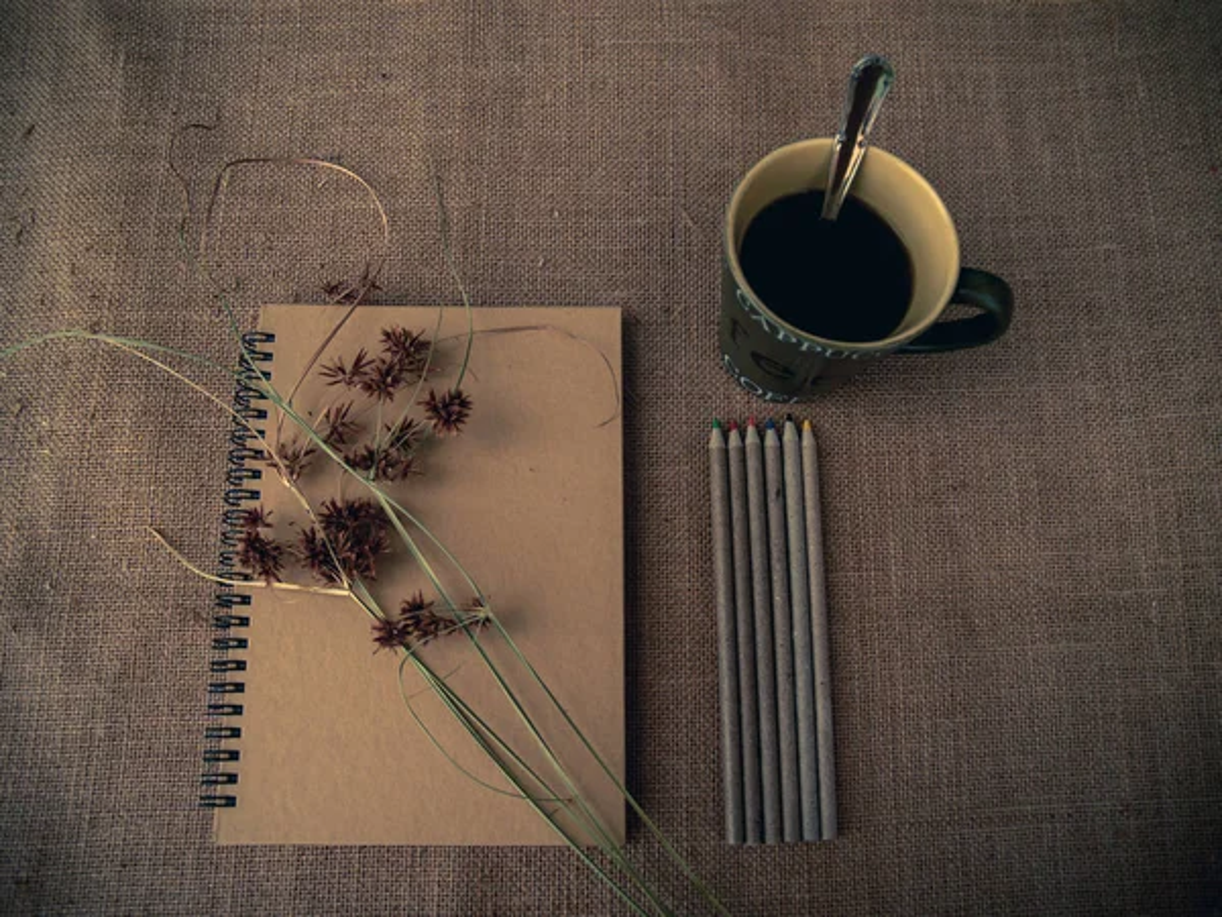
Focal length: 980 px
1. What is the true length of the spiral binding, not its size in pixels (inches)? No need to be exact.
8 in
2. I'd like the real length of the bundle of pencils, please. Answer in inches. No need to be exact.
7 in
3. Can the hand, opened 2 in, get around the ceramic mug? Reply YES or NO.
NO
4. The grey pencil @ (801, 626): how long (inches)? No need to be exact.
7 in
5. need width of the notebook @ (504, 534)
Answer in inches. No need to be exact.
7 in
